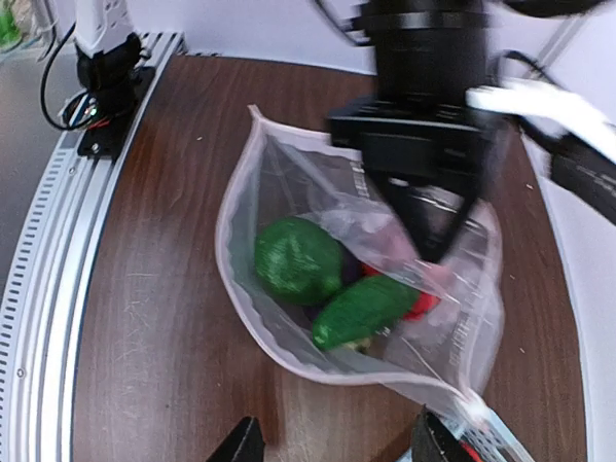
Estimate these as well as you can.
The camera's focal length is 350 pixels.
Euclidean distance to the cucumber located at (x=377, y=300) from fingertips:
174 mm
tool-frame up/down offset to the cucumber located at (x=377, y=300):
down by 58 mm
